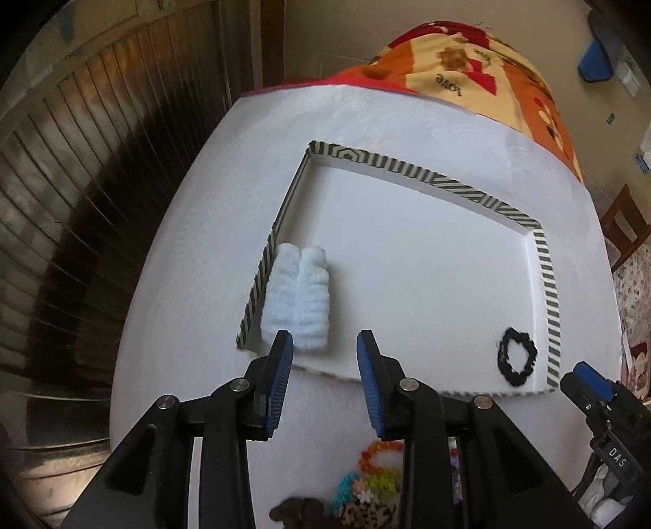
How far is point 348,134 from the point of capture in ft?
0.93

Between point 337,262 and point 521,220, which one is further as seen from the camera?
point 521,220

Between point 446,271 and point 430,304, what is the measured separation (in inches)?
1.76

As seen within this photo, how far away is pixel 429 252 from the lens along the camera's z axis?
9.78 inches

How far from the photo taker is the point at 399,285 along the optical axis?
23.0 centimetres

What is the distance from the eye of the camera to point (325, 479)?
15.6 cm

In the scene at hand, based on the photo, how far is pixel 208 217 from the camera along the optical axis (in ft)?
0.78

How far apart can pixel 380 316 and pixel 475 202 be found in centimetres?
19.6

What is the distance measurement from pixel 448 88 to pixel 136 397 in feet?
1.92

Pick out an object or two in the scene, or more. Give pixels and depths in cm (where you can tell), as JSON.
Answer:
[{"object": "brown scrunchie", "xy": [297, 511]}, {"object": "wooden shutter", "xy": [82, 183]}, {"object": "black scrunchie", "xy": [516, 356], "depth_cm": 21.0}, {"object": "rainbow bead bracelet", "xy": [378, 463]}, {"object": "fluffy pale-blue scrunchie", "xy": [297, 296], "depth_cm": 17.8}]

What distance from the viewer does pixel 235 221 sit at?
24.0 centimetres

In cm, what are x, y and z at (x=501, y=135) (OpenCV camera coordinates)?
(28.0, -22.0, 28.2)

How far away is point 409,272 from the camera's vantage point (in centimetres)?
23.7

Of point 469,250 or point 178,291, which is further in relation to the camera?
point 469,250

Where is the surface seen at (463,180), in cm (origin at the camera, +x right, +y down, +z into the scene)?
(18.4, -12.4, 28.2)

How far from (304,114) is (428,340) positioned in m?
0.31

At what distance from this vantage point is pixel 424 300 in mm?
226

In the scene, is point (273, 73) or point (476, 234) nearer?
point (476, 234)
